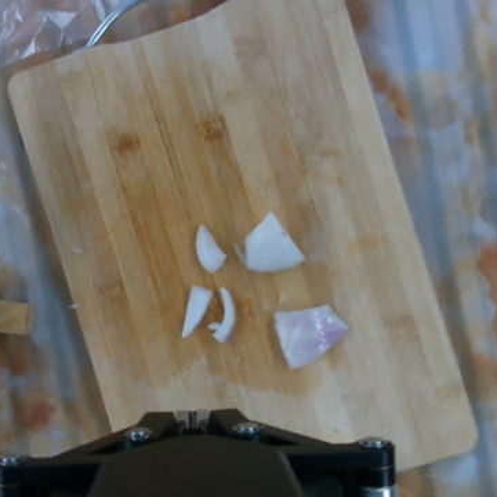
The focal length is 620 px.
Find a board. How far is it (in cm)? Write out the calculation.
Location: (200, 124)
Endpoints: (75, 311), (406, 208)
Span in pixels = √((406 - 75)² + (311 - 208)²) = 347 px
Physical span ≈ 23.8 cm
Distance from the camera = focal length × physical span / span in pixels = 620 × 23.8 / 347 = 42.5 cm
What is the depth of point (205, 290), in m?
0.427
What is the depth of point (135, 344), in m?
0.436
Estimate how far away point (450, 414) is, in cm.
42.1
